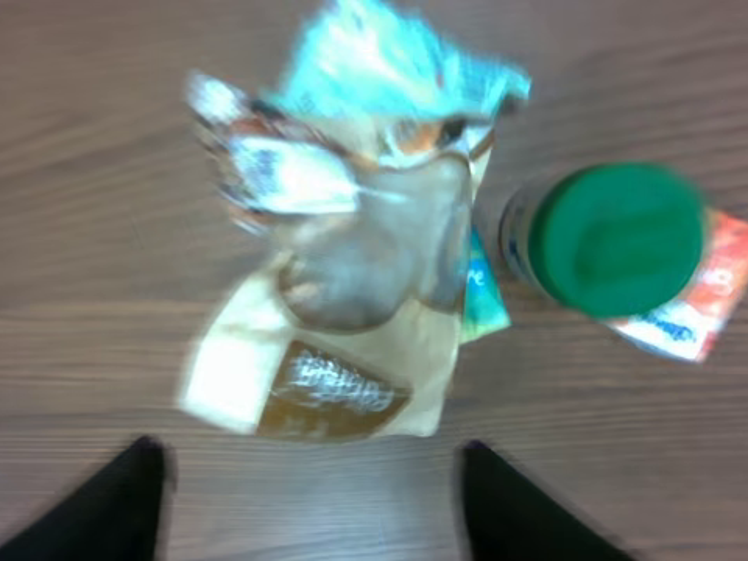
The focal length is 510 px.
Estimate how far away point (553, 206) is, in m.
0.20
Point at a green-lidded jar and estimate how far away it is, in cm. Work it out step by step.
Pixel: (603, 232)
Opposite edges: (597, 165), (612, 317)
Size in pixels = sqrt((612 - 597)**2 + (317 - 165)**2) = 153 px
True size ~ 6.0 cm
Depth = focal length * true size / size in pixels = 510 * 6.0 / 153 = 20.0 cm
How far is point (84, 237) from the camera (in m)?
0.31
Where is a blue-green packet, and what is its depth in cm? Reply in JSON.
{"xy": [486, 320], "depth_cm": 25.9}
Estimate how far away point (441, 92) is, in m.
0.26
